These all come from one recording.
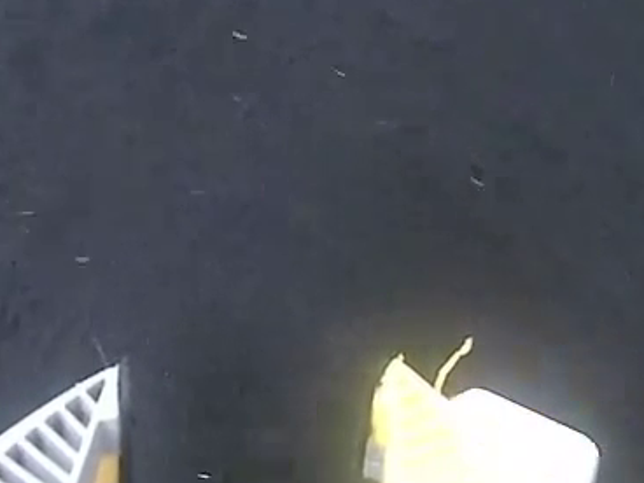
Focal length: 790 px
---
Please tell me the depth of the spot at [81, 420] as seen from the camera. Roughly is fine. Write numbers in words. eleven centimetres
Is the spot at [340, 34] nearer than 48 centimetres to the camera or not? yes
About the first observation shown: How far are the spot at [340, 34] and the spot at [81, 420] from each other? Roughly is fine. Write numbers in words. fifteen centimetres
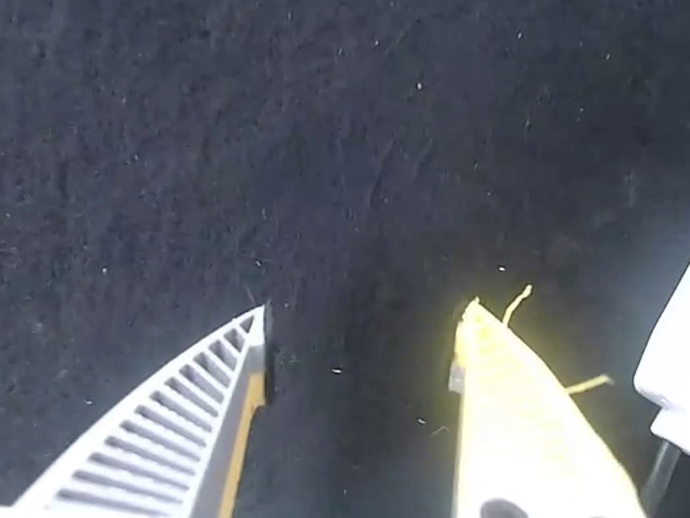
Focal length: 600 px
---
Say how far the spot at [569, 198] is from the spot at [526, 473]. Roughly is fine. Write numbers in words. ten centimetres
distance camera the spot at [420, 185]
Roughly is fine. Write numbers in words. seventeen centimetres
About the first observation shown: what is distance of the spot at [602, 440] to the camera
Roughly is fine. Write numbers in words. twenty centimetres
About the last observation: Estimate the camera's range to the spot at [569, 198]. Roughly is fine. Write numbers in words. seventeen centimetres
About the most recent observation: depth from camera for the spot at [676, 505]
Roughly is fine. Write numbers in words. sixteen centimetres
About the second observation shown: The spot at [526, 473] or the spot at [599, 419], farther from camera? the spot at [599, 419]
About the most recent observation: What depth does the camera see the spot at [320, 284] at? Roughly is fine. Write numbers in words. sixteen centimetres
